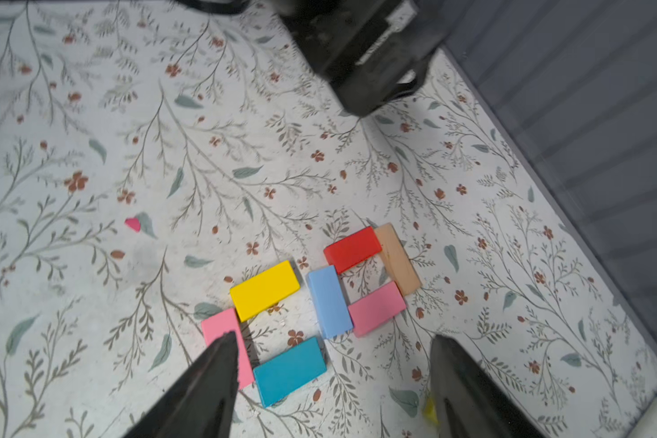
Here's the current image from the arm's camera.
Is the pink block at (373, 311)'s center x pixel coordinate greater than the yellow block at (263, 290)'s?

yes

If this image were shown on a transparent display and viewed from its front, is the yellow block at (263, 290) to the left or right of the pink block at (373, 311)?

left

